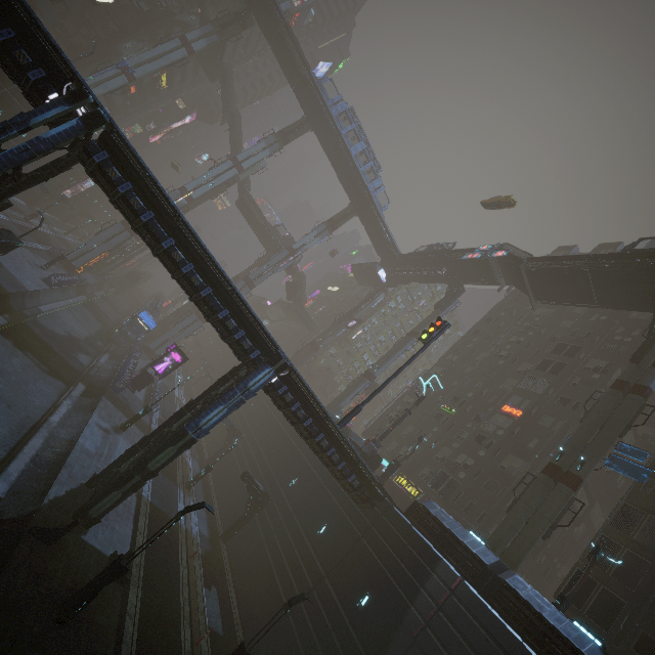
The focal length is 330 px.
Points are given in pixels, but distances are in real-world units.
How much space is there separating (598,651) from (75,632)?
19929mm

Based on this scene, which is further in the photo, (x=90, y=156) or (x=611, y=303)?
(x=611, y=303)

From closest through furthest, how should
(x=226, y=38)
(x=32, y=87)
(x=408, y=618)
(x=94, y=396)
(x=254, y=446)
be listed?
1. (x=32, y=87)
2. (x=408, y=618)
3. (x=94, y=396)
4. (x=254, y=446)
5. (x=226, y=38)

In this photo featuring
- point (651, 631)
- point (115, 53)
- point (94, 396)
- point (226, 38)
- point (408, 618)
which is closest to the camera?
point (408, 618)

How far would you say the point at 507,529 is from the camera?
21203 millimetres

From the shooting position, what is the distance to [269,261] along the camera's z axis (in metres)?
54.0

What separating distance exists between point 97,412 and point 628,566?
37.2m

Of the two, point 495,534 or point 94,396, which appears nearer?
point 495,534

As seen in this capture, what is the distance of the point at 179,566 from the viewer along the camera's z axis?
1944cm

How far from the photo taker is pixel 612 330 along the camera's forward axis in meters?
38.0

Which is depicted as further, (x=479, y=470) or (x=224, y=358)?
(x=224, y=358)

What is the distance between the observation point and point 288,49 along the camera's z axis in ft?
149

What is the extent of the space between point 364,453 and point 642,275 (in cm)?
2640

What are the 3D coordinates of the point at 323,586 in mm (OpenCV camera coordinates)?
(-217, 15745, 19875)

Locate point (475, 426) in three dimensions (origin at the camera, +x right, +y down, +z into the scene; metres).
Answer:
(16.78, 11.20, 37.16)

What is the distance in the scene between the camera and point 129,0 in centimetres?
5016

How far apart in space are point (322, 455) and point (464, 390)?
26340mm

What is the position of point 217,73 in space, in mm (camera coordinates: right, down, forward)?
(-20051, -46351, 59688)

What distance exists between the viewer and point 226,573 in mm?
23719

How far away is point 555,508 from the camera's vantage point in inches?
816

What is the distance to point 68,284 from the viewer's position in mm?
37719

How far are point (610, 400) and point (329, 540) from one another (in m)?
22.9

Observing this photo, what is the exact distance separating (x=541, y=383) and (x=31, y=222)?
67305mm
